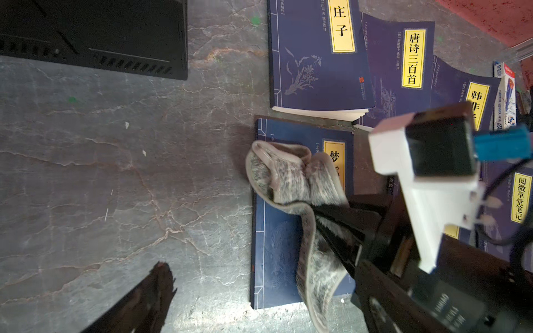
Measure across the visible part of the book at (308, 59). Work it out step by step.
True size ≈ 13.3 cm
Opposite edges: (269, 61), (367, 58)
Size in pixels = √((367 - 269)² + (61 - 58)²) = 98 px
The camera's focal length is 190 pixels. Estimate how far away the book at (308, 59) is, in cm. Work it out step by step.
Distance = focal length × true size / size in pixels = 190 × 13.3 / 98 = 25.8 cm
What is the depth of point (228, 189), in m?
0.200
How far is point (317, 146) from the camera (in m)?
0.240
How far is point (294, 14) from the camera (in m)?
0.248
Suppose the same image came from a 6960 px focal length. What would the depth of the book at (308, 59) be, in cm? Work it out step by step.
Distance = focal length × true size / size in pixels = 6960 × 13.3 / 98 = 944.6 cm
